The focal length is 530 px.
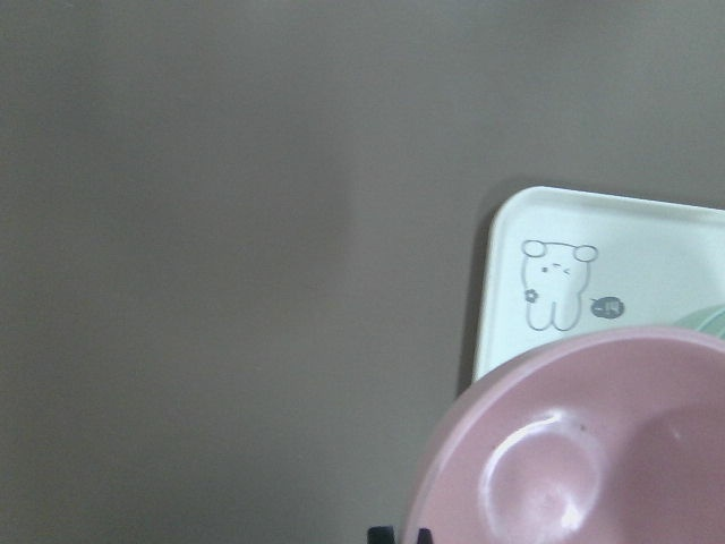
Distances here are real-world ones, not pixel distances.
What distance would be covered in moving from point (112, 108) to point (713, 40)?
1.415 ft

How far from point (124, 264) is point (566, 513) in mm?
261

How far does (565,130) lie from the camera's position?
37.2 cm

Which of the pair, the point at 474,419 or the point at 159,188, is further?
the point at 159,188

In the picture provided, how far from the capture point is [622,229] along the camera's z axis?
384 mm

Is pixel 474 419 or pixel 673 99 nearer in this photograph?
pixel 474 419

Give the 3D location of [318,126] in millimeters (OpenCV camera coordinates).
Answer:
(-28, -93, 331)

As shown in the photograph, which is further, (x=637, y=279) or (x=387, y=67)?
(x=637, y=279)

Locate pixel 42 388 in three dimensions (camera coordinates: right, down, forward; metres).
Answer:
(-0.182, 0.064, 0.299)

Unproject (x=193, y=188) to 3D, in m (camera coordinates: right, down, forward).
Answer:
(-0.101, -0.052, 0.314)

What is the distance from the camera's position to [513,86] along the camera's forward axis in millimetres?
361

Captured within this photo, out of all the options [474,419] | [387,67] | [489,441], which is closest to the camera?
[474,419]

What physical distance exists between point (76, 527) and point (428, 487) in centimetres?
25.1

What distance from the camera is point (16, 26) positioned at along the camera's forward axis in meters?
0.289

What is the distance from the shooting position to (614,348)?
0.594ft

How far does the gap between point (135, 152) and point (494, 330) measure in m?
0.254

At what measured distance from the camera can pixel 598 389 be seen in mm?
194

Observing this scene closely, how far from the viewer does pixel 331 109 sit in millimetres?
332

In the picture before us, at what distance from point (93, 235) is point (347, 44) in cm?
19.2

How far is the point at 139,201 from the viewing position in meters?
0.308

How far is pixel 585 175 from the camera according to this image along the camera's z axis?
376 mm

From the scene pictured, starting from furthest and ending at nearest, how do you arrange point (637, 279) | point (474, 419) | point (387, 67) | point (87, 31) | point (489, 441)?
point (637, 279) > point (387, 67) > point (87, 31) > point (489, 441) > point (474, 419)
